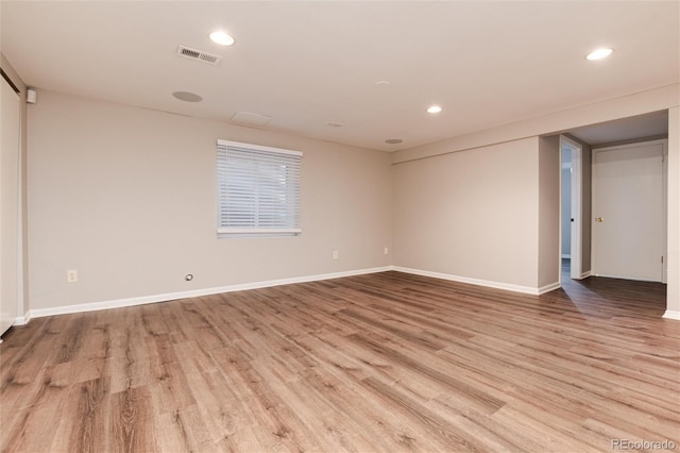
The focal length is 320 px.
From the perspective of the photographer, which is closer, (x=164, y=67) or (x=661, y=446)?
(x=661, y=446)

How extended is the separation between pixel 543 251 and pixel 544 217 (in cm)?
47

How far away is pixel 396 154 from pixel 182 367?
5.12 meters

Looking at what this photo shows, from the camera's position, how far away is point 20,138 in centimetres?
303

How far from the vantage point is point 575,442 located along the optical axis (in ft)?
4.69

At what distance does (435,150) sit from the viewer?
5418 mm

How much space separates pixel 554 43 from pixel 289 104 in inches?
101

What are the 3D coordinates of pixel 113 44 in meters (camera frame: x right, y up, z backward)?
(-1.73, 1.39, -2.43)

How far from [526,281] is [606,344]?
1.88 meters

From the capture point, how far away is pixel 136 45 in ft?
8.04

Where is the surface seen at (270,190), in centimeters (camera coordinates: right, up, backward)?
(-104, 53, -475)

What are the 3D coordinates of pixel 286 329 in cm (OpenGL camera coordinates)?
(-49, -94, -294)

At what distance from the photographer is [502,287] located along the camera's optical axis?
15.2ft

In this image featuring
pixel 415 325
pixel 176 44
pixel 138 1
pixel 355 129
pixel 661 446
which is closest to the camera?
pixel 661 446

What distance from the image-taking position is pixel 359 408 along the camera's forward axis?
1691 millimetres

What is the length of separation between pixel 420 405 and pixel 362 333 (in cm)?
113

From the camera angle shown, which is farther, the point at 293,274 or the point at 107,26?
the point at 293,274

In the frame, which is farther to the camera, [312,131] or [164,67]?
[312,131]

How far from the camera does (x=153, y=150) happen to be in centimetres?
388

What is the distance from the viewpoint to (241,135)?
452 cm

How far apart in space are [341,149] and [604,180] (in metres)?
4.60

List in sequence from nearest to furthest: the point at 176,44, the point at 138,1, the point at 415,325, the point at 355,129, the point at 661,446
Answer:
the point at 661,446 → the point at 138,1 → the point at 176,44 → the point at 415,325 → the point at 355,129

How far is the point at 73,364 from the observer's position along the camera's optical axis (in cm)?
221
